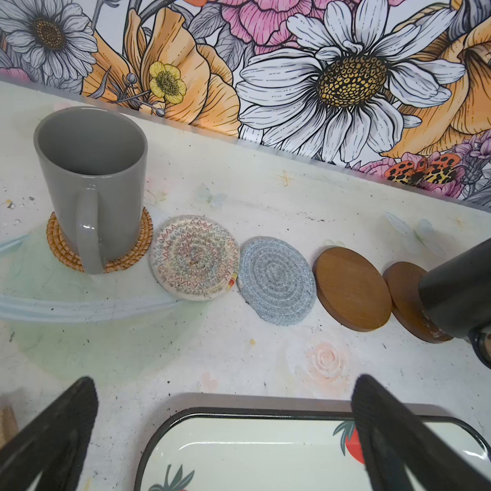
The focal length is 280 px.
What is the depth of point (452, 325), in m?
0.313
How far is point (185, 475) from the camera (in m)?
0.212
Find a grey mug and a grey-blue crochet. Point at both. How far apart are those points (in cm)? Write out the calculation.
Grey mug: at (90, 142), depth ≈ 24.9 cm
Grey-blue crochet: at (275, 280), depth ≈ 33.4 cm
Offset in the image plane ≈ 22.3 cm
Depth offset = 33.4 − 24.9 = 8.5 cm
Total distance = √(offset in the image plane² + depth offset²) = √(22.3² + 8.5²) = 23.9 cm
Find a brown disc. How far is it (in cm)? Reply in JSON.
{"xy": [352, 289], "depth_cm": 35.5}
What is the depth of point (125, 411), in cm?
22.7
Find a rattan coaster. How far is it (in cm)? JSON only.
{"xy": [68, 258], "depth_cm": 27.7}
